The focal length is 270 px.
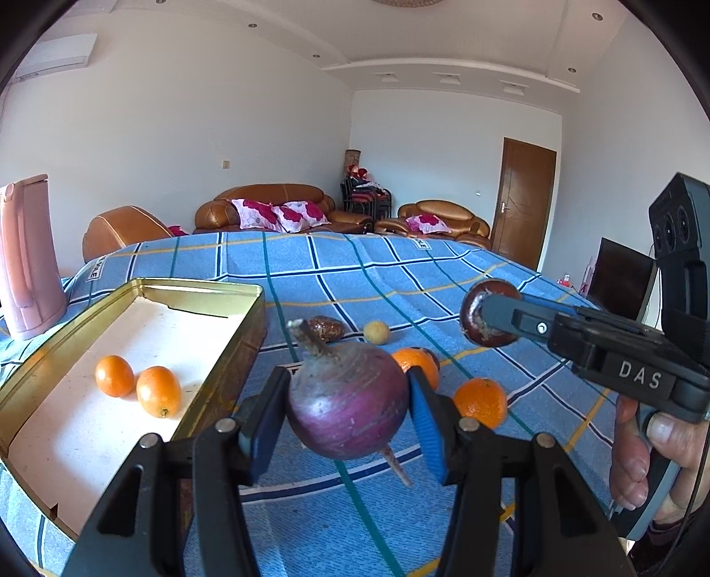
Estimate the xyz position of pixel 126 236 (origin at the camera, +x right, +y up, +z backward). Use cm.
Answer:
(-100.2, 30.3, -90.3)

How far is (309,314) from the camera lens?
0.333m

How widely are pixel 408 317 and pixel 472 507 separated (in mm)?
312

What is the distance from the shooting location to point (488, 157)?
10.694 ft

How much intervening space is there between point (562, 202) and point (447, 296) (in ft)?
13.931

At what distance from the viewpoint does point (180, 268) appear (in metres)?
0.358

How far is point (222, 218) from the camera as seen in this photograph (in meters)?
2.235

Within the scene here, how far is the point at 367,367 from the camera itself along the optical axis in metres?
0.095

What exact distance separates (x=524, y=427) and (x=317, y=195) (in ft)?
11.889

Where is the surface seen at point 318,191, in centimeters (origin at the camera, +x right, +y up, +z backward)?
(-39.5, 153.8, -347.9)

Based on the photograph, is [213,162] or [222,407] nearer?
[222,407]

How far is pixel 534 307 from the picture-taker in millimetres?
115

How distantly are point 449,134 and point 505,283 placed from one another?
14.529ft

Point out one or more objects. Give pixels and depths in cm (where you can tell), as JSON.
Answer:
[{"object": "gold tin", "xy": [249, 293]}, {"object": "purple radish", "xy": [346, 400], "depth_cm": 8.6}]

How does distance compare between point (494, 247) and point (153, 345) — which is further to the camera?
point (494, 247)

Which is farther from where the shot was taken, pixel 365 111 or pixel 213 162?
pixel 365 111

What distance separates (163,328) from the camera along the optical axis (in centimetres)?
25.9

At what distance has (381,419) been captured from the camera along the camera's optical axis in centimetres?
8.7
